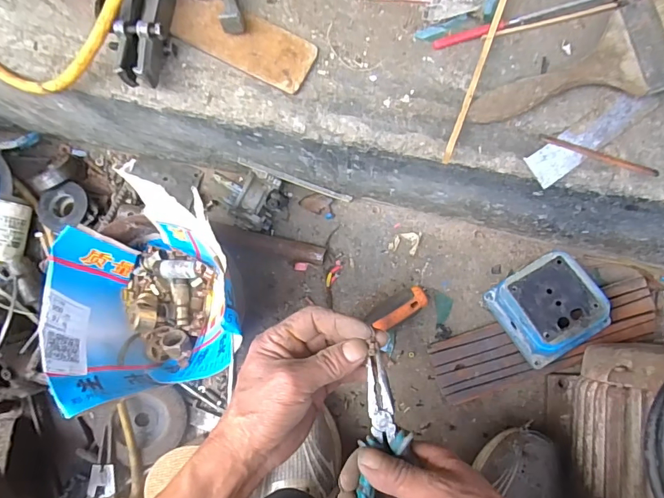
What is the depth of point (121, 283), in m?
0.401
